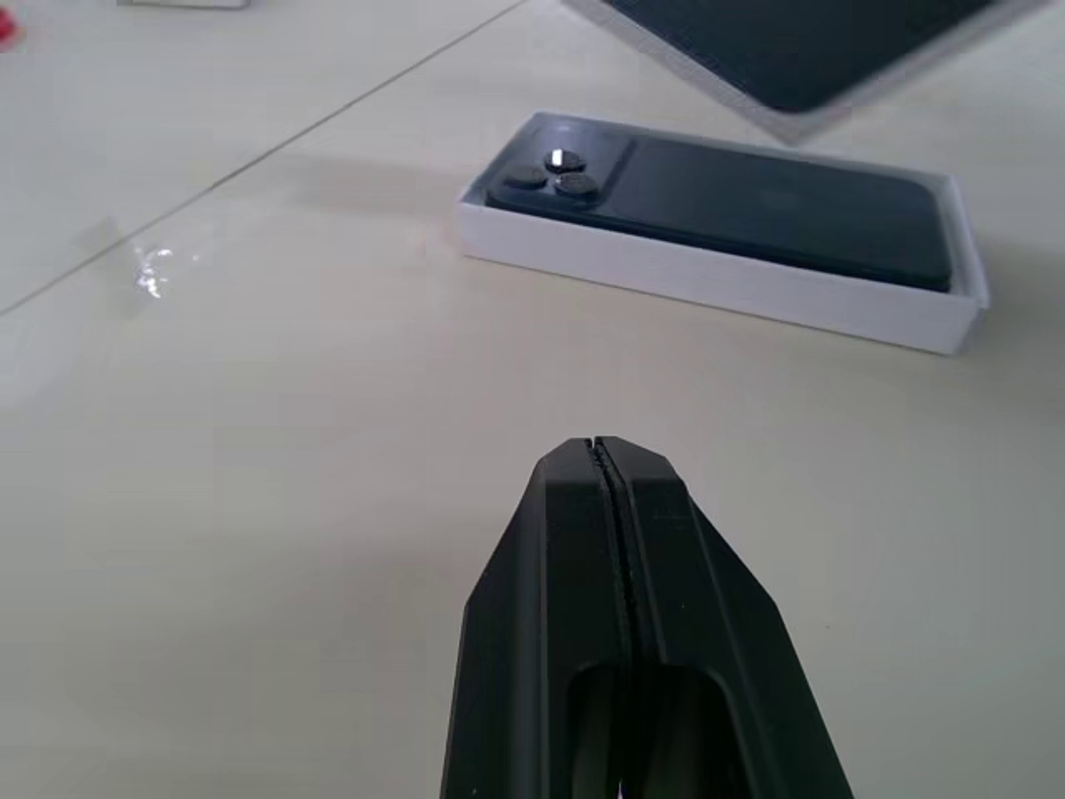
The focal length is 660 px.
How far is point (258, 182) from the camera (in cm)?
28.7
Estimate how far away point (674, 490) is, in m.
0.075
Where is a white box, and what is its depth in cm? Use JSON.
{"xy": [896, 315], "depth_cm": 19.9}
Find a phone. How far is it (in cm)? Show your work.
Pixel: (649, 183)
Edges: (500, 157), (945, 240)
Span in pixels = sqrt((945 - 500)^2 + (240 - 157)^2) = 453 px
Actual span: about 15.5 cm
Depth = focal length * actual span / span in pixels = 660 * 15.5 / 453 = 22.6 cm
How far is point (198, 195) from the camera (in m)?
0.281
